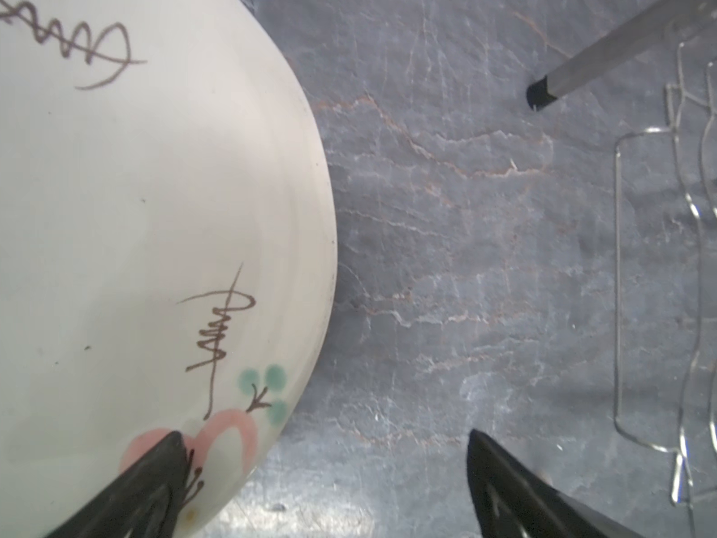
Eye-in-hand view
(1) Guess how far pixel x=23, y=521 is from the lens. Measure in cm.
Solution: 7.5 centimeters.
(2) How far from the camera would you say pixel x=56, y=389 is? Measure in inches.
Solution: 3.2 inches.
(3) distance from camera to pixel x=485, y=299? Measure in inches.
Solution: 7.0 inches.
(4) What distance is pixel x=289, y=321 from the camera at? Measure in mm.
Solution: 110 millimeters.
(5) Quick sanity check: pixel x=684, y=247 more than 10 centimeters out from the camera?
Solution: Yes.
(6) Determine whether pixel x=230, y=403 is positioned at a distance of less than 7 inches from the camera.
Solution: Yes.
